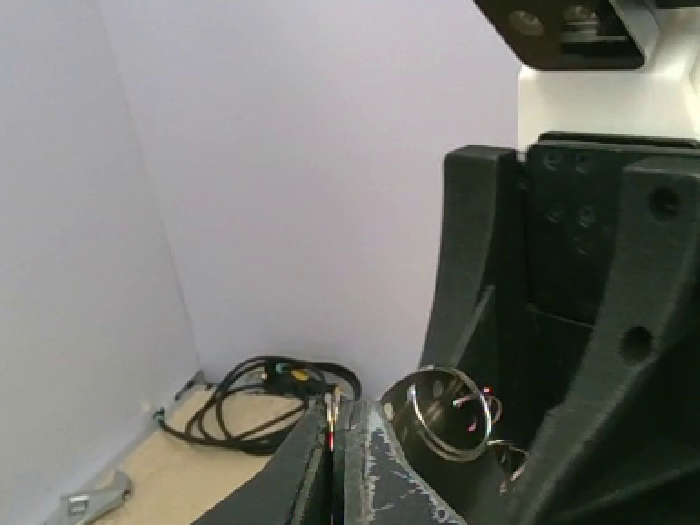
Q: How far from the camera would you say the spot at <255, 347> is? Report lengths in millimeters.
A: The distance from the camera to the spot at <255, 347> is 999 mm.
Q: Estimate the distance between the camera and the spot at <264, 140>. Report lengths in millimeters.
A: The camera sees the spot at <264, 140> at a depth of 867 mm.
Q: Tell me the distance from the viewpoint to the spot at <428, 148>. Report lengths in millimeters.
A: The distance from the camera to the spot at <428, 148> is 788 mm.
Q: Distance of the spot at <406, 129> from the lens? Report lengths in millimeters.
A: The spot at <406, 129> is at a depth of 791 mm.
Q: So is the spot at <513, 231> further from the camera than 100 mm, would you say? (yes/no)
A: yes
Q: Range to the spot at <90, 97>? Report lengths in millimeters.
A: Seen from the camera, the spot at <90, 97> lies at a depth of 866 mm.
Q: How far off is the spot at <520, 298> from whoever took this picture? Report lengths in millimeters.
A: From where the picture was taken, the spot at <520, 298> is about 221 mm away.
